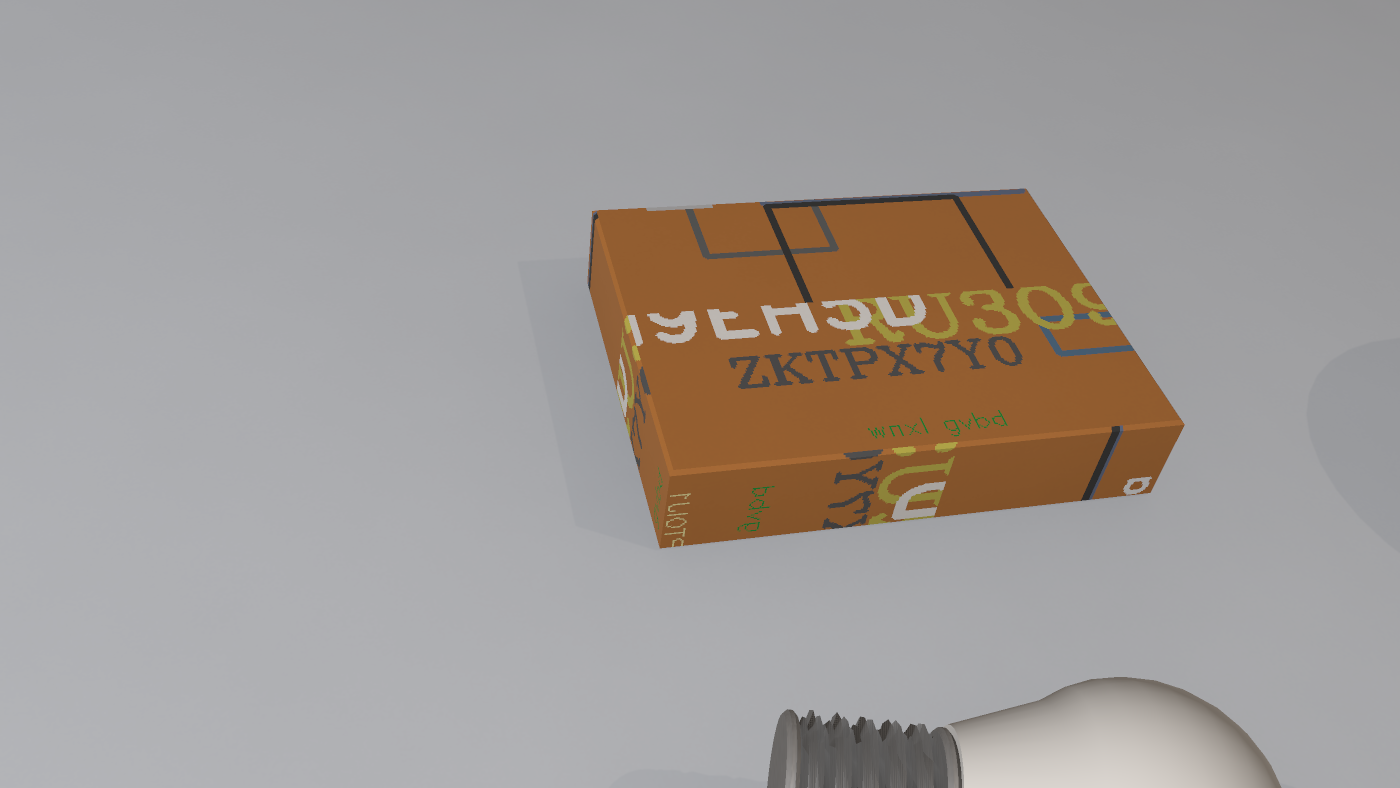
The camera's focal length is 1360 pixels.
Checking: how far is the box seen at [865, 364] from my camera right now?
A. 796 mm B. 283 mm C. 475 mm D. 169 mm
B
The surface at [1051, 772] further away than the surface at [174, 508]?
A. No B. Yes
A
In the actual world, the box seen at [865, 364] is how far from the surface at [501, 439]?
A. 78 mm B. 42 mm
A
The surface at [586, 670] nearer to the lens than the surface at [727, 212]?
A. No B. Yes
B
What is the depth value of the surface at [501, 439]?
A. 137 mm B. 287 mm C. 198 mm
B
What's farther from the viewpoint: the surface at [653, 517] or the surface at [1103, 747]?
A. the surface at [653, 517] B. the surface at [1103, 747]
A
How far from the surface at [586, 670] is the surface at [1051, 772]?
A. 88 mm B. 129 mm
A
